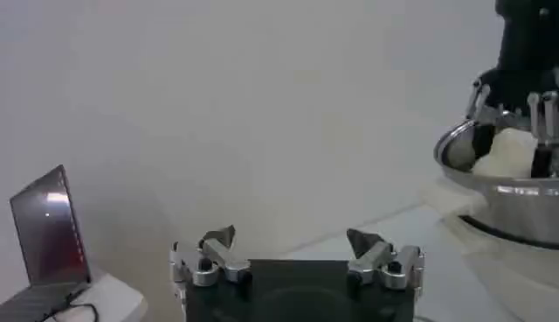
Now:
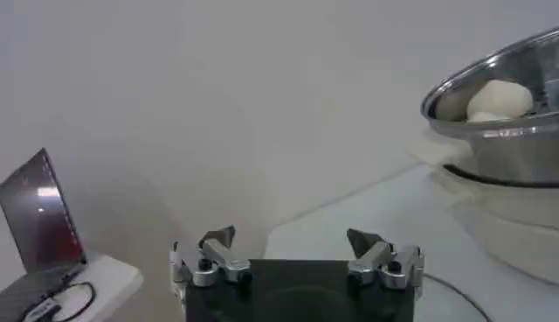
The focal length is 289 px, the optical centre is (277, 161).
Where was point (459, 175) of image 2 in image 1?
[475, 226]
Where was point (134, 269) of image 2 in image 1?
[139, 296]
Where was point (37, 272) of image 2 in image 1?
[40, 285]
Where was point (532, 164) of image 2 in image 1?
[549, 225]
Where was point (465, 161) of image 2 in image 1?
[481, 213]
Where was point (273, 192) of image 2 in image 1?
[281, 219]
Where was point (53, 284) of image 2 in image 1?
[57, 302]
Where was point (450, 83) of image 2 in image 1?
[463, 127]
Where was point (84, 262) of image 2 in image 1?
[88, 281]
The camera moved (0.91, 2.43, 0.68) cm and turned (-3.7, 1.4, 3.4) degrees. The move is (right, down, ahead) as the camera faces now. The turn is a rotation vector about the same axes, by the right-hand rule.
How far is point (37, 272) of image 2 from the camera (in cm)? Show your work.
Same point in image 1: (40, 285)
Lens distortion: small
Corrected for the turn = (40, 285) rotated by (3.7, -1.4, -3.4) degrees = (42, 279)
Shift in y = 279 - 272 = 7 px, too small to triangulate
Depth by eye ≈ 74.2 cm
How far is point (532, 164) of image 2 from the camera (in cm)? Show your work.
Same point in image 1: (549, 225)
Lens distortion: small
Corrected for the turn = (549, 225) rotated by (3.7, -1.4, -3.4) degrees = (536, 189)
Shift in y = 189 - 164 = 25 px
Pixels from centre = 189 - 161 = 28 px
Depth = (focal length × move down - pixels from centre × move ahead) / shift = (289 × 2.43 - 28 × 0.68) / 25 = (702.27 - 19.04) / 25 = 683.23 / 25 = 27.3 cm
